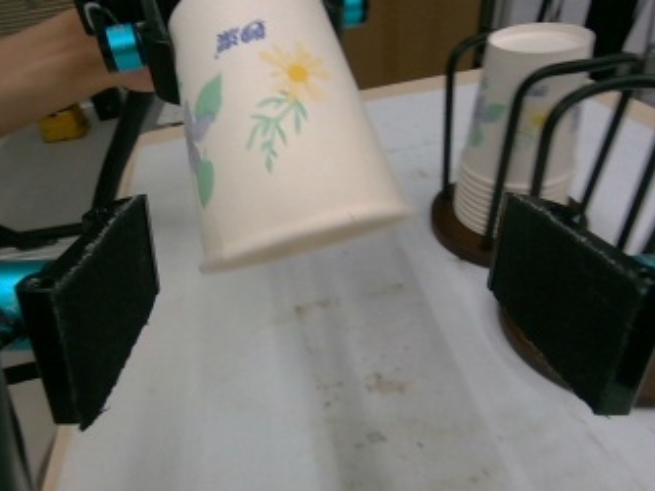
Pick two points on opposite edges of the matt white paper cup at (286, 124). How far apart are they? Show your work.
True size: about 5.3 cm
Endpoints: (186, 137), (365, 114)
Size in pixels = sqrt((365 - 186)^2 + (137 - 114)^2) = 180 px
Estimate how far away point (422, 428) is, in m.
0.22
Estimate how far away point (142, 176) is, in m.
0.47
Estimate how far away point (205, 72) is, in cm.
12.6
